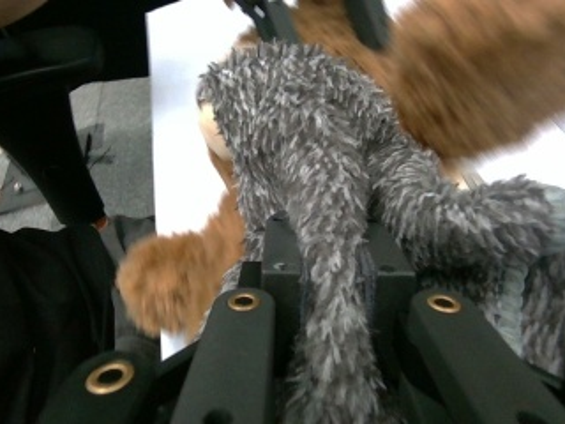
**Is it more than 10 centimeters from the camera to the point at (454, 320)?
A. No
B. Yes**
A

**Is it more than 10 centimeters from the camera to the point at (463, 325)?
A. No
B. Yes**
A

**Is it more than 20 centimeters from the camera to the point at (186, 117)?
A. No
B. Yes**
B

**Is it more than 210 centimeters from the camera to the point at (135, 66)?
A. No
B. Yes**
A

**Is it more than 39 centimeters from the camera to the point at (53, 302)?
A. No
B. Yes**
A

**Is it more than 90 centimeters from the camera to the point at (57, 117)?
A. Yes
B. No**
B

